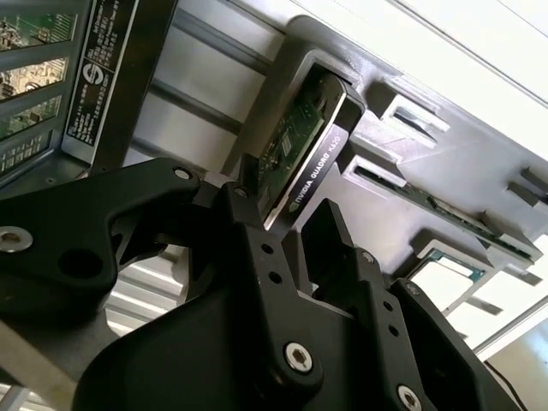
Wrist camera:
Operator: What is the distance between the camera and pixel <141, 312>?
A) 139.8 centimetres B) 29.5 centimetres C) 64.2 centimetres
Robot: B)
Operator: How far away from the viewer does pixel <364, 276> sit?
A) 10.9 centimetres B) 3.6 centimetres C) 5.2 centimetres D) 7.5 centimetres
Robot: A)
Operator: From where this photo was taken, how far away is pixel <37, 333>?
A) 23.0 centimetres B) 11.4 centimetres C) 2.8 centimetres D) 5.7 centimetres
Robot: D)
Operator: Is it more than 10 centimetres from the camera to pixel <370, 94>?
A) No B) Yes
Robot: B)
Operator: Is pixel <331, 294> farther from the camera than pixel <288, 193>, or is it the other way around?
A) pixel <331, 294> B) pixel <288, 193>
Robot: B)
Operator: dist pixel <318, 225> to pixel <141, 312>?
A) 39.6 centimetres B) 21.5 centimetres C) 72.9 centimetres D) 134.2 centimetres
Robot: B)
